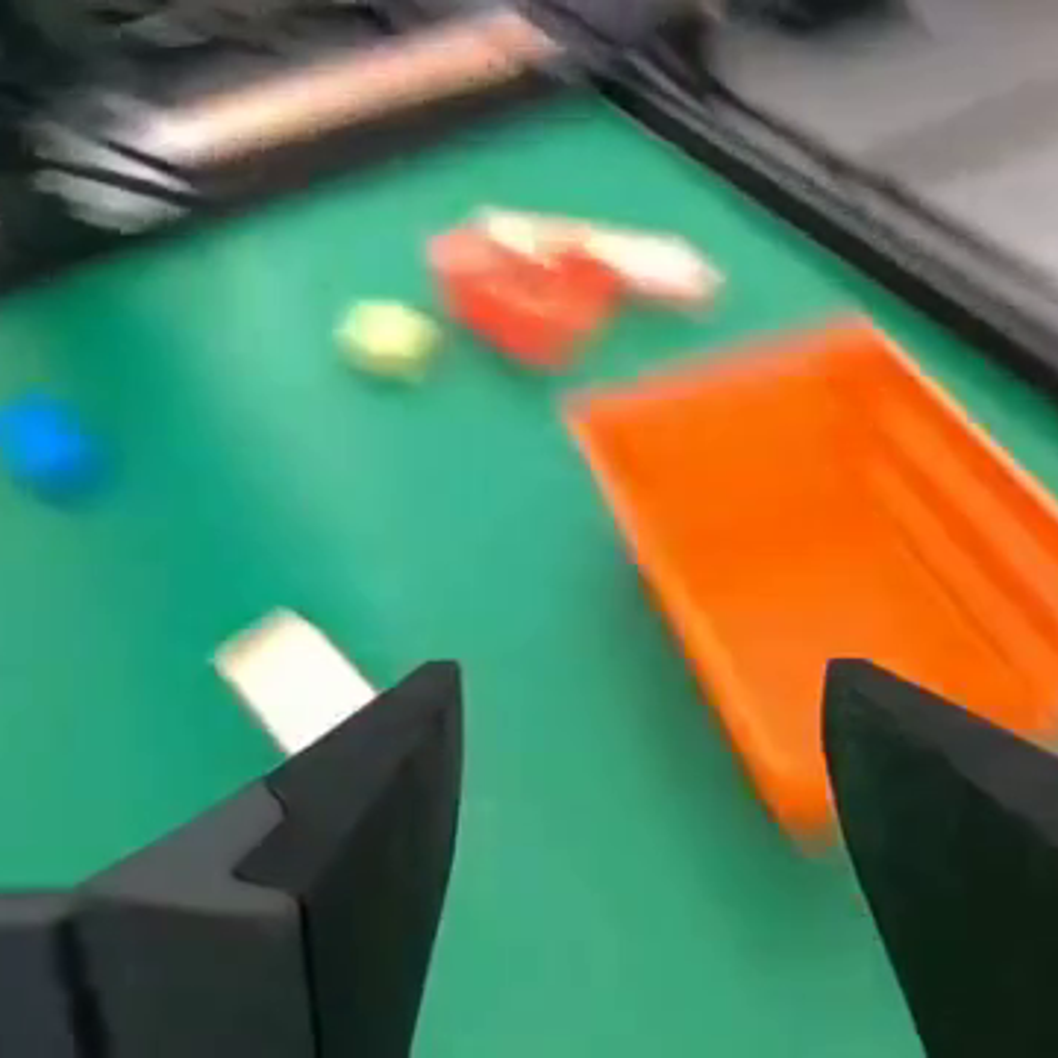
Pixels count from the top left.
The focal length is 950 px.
need width of the blue block located at [45, 445]
It's about 3.5 centimetres across.

Give me the depth of the blue block located at [45, 445].
Approximately 39.8 centimetres.

